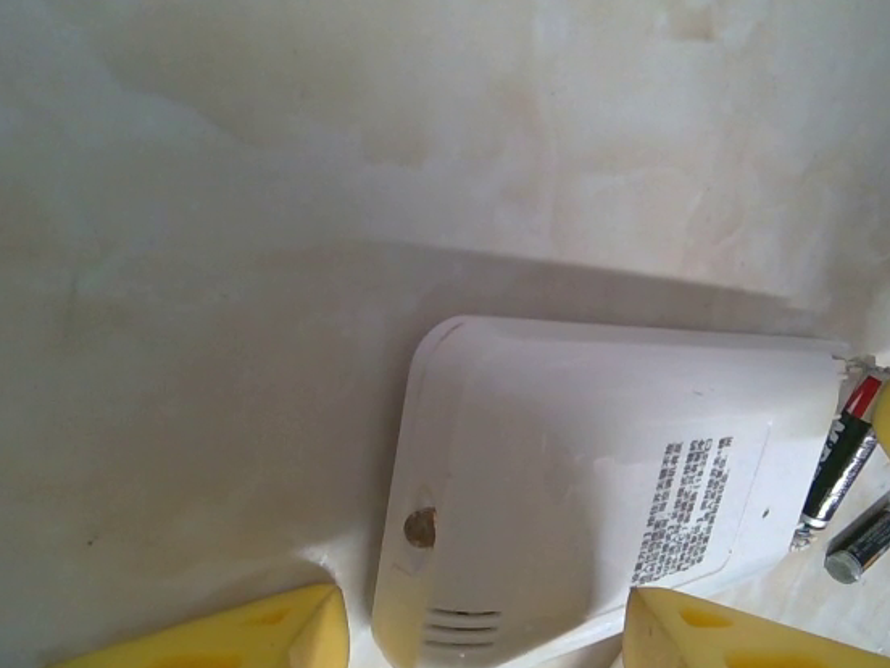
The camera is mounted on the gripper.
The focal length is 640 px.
Q: The white remote control located at (586, 509) would vanish from the frame earliest under a pan in which direction, right or left?
A) left
B) right
A: A)
Q: Splitting the photo into two halves along a vertical line through the gripper, is the loose battery located at (873, 541) missing from the right or left part?
A) right
B) left
A: B)
Q: Hauling the white remote control located at (586, 509) over to the loose battery located at (873, 541), which side of the white remote control located at (586, 509) is the leading side, right or left?
A) right
B) left
A: A)
